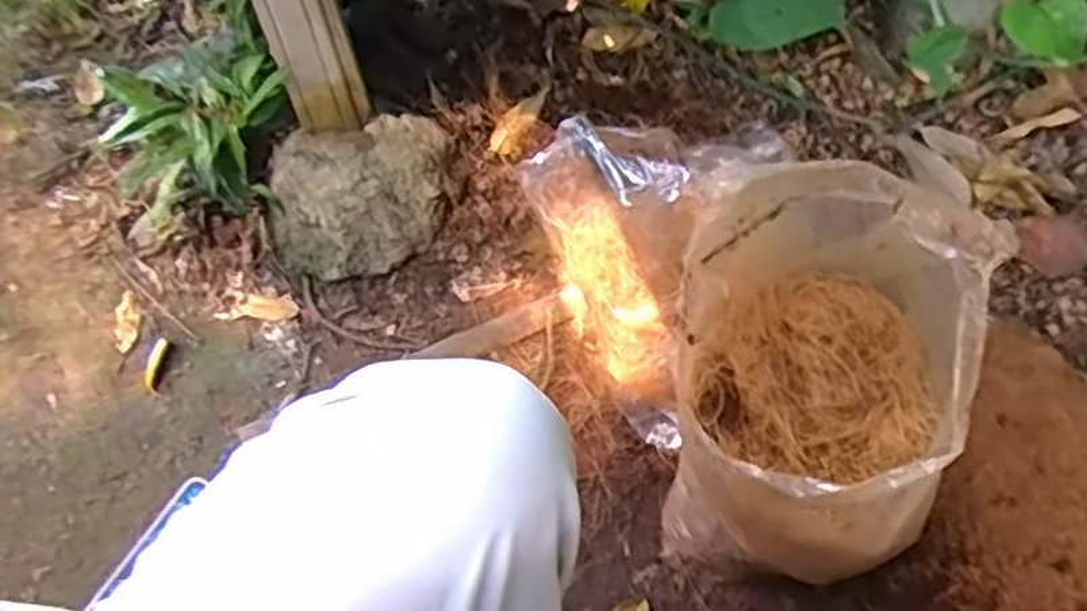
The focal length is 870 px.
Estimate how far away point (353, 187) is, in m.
0.930
